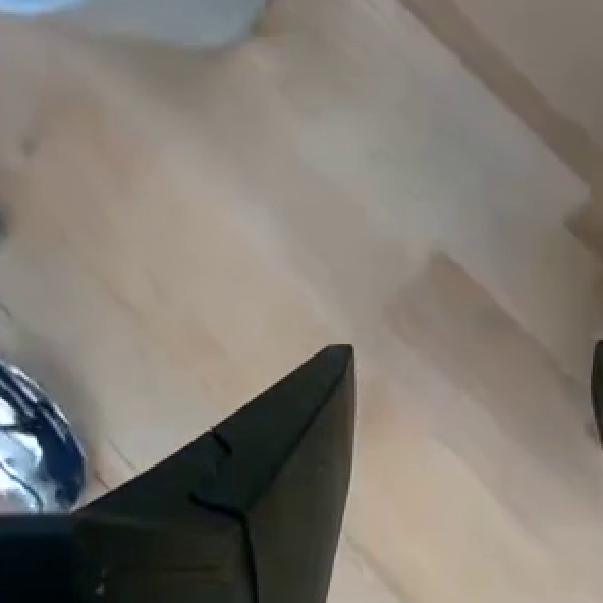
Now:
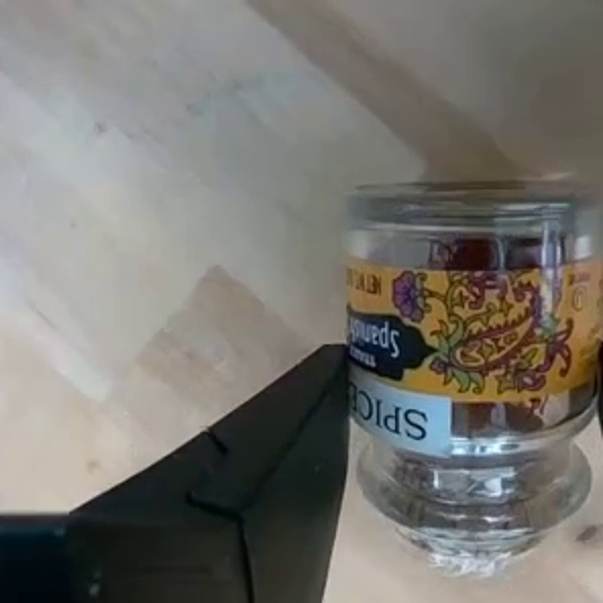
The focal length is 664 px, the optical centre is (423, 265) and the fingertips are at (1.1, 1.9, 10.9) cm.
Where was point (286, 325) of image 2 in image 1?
[489, 295]
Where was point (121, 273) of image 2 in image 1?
[373, 254]
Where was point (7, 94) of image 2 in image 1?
[307, 126]
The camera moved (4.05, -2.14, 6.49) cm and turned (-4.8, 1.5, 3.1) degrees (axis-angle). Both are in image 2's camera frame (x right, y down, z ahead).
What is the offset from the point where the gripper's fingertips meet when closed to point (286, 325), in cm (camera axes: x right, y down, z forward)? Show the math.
Same point in image 1: (489, 295)
Lens distortion: small
With the camera's turn undone = (489, 295) rotated by (4.8, -1.5, -3.1) degrees = (471, 236)
Shift in x = 471 - 286 = 185 px
Pixels from centre = 471 - 423 = 48 px
Depth = (focal length * move right - pixels from centre * move ahead) / shift = (664 * 4.05 - 48 * 6.49) / 185 = (2689.2 - 311.52) / 185 = 2377.68 / 185 = 12.9 cm
Right of the camera = (x - centre x) * depth / focal length = (286 - 423) * 12.9 / 664 = -2.7 cm
Down from the camera = (y - centre y) * depth / focal length = (325 - 265) * 12.9 / 664 = 1.2 cm
From the fingertips = (right, down, depth) - fingertips = (-2.7, 1.2, 12.9) - (1.1, 1.9, 10.9) = (-3.8, -0.7, 2.0) cm
If I closed now, would that point be between the fingertips? no
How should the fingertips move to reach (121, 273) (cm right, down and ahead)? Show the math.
Same point in image 1: (373, 254)
Lens distortion: small
With the camera's turn undone = (373, 254) rotated by (4.8, -1.5, -3.1) degrees = (353, 201)
Shift in x = 353 - 121 = 232 px
Pixels from centre = 353 - 423 = -70 px
Depth = (focal length * move right - pixels from centre * move ahead) / shift = (664 * 4.05 - (-70) * 6.49) / 232 = (2689.2 - (-454.3)) / 232 = 3143.5 / 232 = 13.5 cm
Right of the camera = (x - centre x) * depth / focal length = (121 - 423) * 13.5 / 664 = -6.1 cm
Down from the camera = (y - centre y) * depth / focal length = (273 - 265) * 13.5 / 664 = 0.2 cm
From the fingertips = (right, down, depth) - fingertips = (-6.1, 0.2, 13.5) - (1.1, 1.9, 10.9) = (-7.2, -1.7, 2.6) cm
If I closed now, would that point be between the fingertips? no
